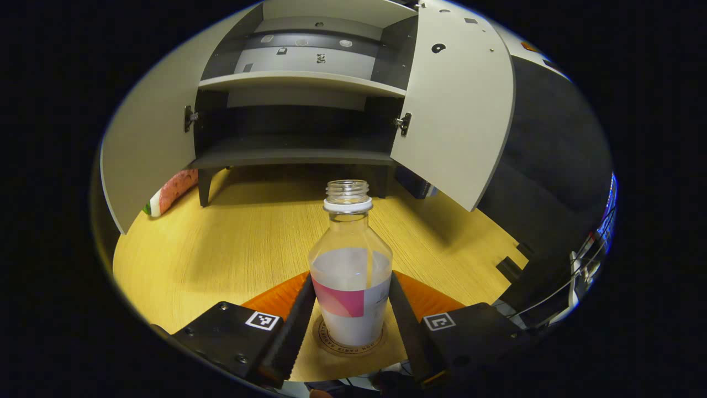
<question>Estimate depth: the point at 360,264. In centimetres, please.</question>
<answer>The camera is 9.6 centimetres from the point at 360,264.</answer>
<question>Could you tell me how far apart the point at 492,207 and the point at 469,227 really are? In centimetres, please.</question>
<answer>Straight line: 26.6 centimetres.</answer>
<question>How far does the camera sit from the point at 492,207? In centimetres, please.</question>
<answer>The camera is 48.7 centimetres from the point at 492,207.</answer>
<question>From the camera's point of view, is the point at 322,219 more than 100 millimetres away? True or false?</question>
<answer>true</answer>
